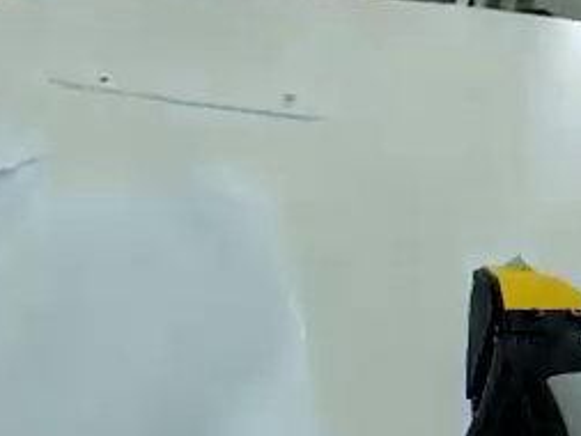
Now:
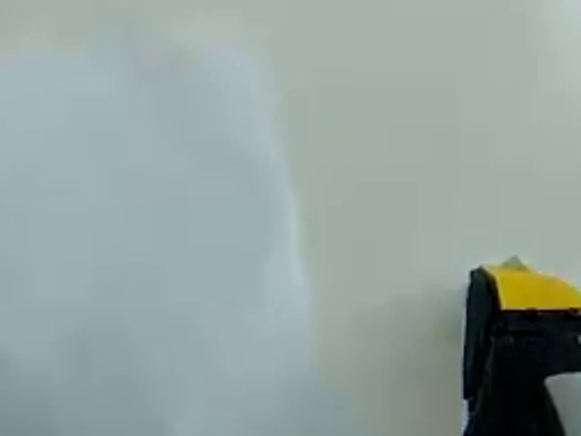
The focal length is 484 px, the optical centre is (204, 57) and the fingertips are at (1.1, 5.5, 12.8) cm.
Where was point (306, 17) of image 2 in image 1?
[315, 171]
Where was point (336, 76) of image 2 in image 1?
[337, 223]
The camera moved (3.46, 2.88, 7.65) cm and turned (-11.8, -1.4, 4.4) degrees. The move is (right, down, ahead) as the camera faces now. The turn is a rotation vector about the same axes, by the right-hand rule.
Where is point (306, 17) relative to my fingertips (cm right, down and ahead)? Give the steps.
Match in image 1: (315, 171)
Lens distortion: too large to triangulate
Depth by eye: about 26.8 cm
Right of the camera = (x - centre x) * depth / focal length = (306 - 204) * 26.8 / 484 = 5.6 cm
Down from the camera = (y - centre y) * depth / focal length = (17 - 57) * 26.8 / 484 = -2.2 cm
From the fingertips = (right, down, depth) - fingertips = (5.6, -2.2, 26.8) - (1.1, 5.5, 12.8) = (4.5, -7.7, 14.0) cm
Between the fingers? no
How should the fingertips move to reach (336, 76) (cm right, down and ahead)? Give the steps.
Match in image 1: (337, 223)
Lens distortion: too large to triangulate
Depth by eye: about 21.4 cm
Right of the camera: about 6.0 cm
Down from the camera: about 0.9 cm
From the fingertips = (right, down, depth) - fingertips = (6.0, 0.9, 21.4) - (1.1, 5.5, 12.8) = (4.9, -4.6, 8.6) cm
Between the fingers? no
